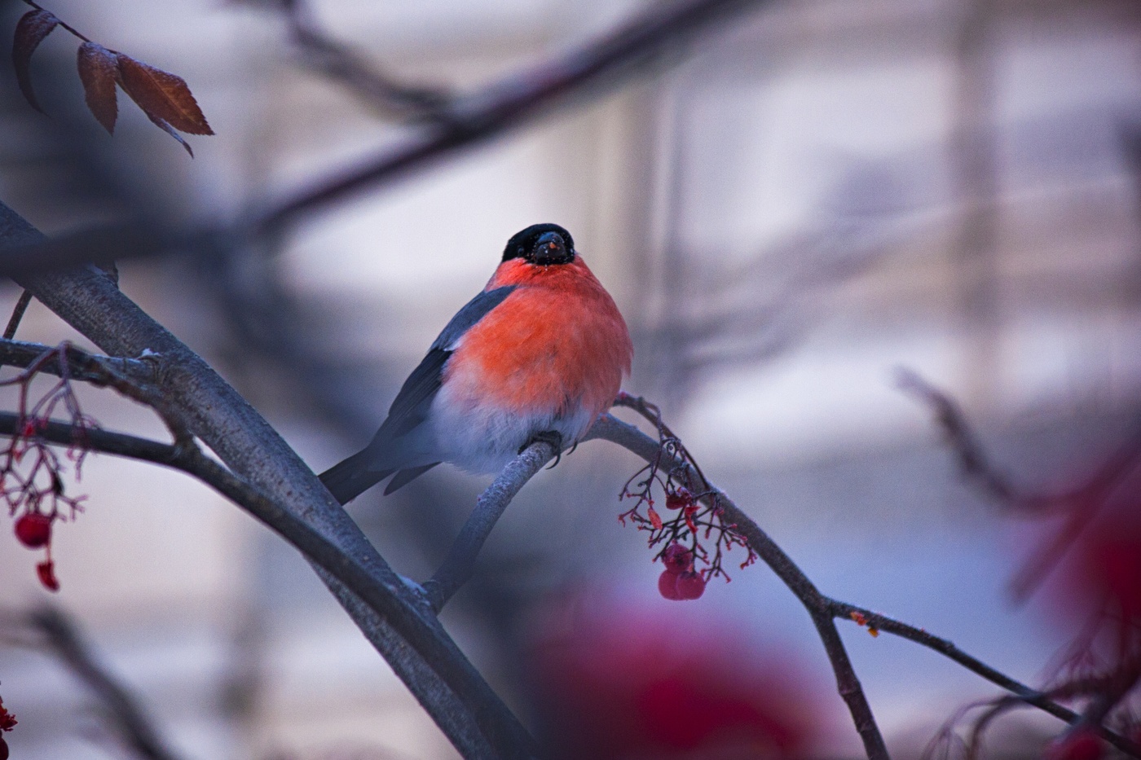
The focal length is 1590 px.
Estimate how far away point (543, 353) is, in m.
0.549
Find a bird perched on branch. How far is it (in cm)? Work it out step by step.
Pixel: (504, 372)
Opposite edges: (341, 503), (601, 285)
Span in pixels = √((601 - 341)² + (503 - 285)²) = 339 px
Actual span ≈ 12.0 cm
Distance = focal length × actual span / span in pixels = 1590 × 12.0 / 339 = 56.3 cm
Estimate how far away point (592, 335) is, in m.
0.546
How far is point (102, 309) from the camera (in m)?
0.384
